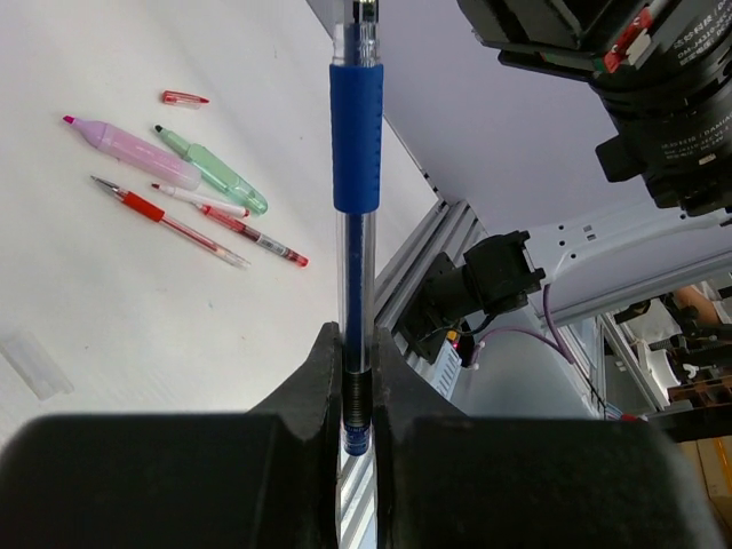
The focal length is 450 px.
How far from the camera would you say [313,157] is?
1.763 ft

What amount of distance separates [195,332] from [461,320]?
40.7 cm

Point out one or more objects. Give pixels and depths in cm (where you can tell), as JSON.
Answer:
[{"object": "clear cap", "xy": [29, 366]}, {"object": "pale green pen", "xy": [214, 172], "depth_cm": 39.6}, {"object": "pink highlighter", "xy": [132, 142], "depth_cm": 34.5}, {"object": "red cap", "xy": [184, 100], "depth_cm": 41.3}]

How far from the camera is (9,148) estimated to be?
287 mm

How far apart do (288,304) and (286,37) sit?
1.305 ft

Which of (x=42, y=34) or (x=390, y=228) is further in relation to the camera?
(x=390, y=228)

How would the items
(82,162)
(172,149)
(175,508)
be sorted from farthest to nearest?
(172,149)
(82,162)
(175,508)

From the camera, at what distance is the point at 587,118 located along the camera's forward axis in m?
0.702

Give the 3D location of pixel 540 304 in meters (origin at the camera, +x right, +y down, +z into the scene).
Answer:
(0.336, 0.051, 0.866)

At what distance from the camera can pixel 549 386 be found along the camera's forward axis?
2.608 ft

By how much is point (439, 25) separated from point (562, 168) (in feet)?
1.020

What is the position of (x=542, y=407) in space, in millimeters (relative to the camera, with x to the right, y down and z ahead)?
(291, 215, 739)

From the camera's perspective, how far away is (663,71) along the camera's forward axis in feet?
0.564

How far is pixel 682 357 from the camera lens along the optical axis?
1248 millimetres

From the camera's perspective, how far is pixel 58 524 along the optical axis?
29 mm

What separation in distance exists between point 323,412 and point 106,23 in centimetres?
44.7

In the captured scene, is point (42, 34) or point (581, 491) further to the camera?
point (42, 34)

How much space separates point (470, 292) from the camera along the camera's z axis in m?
0.545
